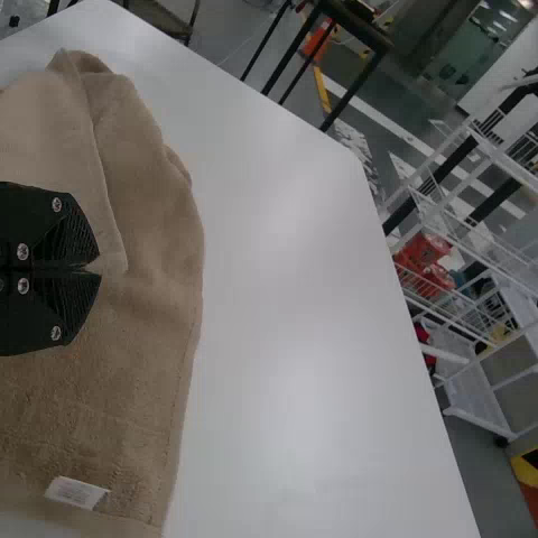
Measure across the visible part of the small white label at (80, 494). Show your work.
True size ≈ 2.7 cm
Opposite edges: (49, 486), (100, 499)
Size in pixels = sqrt((100 - 49)^2 + (499 - 486)^2) = 53 px
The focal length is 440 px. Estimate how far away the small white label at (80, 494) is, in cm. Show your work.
Depth = focal length * true size / size in pixels = 440 * 2.7 / 53 = 22.4 cm
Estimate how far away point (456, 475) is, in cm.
41.3
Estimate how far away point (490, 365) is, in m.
2.19
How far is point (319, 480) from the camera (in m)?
0.33
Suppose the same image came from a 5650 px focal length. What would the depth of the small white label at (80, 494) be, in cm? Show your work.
Depth = focal length * true size / size in pixels = 5650 * 2.7 / 53 = 287.8 cm
